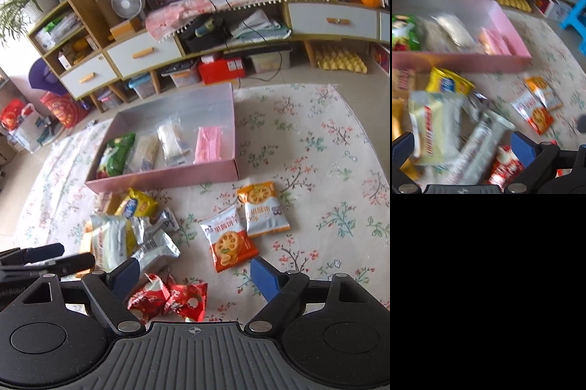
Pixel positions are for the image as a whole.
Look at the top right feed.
Prompt: I need the length of the white bar near 436,121. Use cm. Round it. Return JSON.
Response: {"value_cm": 8}

Prompt: Would the white bar near 436,121 go between two walls 7 cm apart? Return JSON.
Response: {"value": true}

Prompt: Estimate the distance between the camera and the yellow packet near 449,84. Use cm. Round it. Return JSON.
Response: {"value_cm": 25}

Prompt: I need to know which of the green packet near 400,36 and the white bar near 436,121 is farther from the camera. Return JSON.
Response: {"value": "green packet"}

Prompt: Estimate, in the real 3D scene, the distance from the yellow packet near 449,84 to the green packet near 400,36. Use cm. Round it. Return JSON.
Response: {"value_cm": 10}

